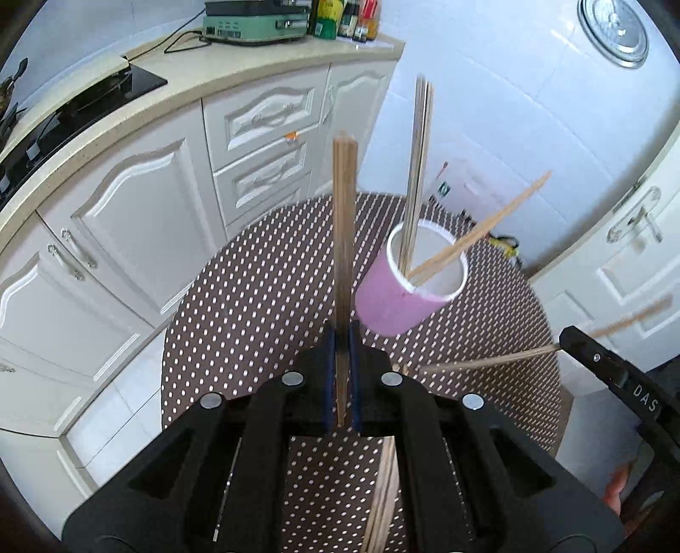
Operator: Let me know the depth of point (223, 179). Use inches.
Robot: That's 24.1 inches.
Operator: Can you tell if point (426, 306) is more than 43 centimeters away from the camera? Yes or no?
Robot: no
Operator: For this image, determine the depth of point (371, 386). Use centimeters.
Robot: 7.5 centimeters from the camera.
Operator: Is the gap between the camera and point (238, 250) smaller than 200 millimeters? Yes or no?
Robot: no
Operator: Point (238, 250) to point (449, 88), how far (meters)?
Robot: Somewhere around 0.935 meters.
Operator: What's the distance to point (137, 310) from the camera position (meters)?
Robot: The camera is 0.606 meters from point (137, 310).
